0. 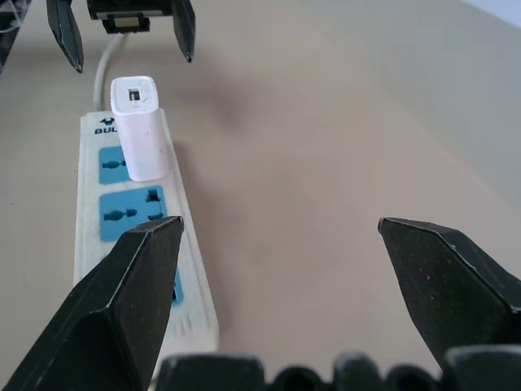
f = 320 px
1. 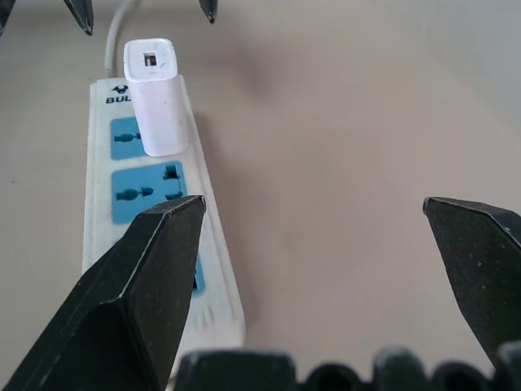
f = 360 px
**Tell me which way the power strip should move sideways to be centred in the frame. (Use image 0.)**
Right

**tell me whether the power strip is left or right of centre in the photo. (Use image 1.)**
Left

